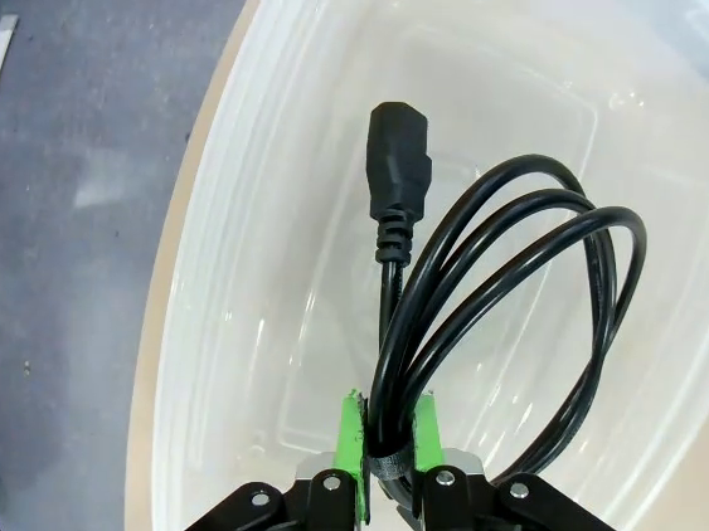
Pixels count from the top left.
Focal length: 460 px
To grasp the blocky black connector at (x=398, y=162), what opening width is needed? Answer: 2.0 centimeters
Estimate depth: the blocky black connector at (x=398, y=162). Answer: 14.5 centimeters
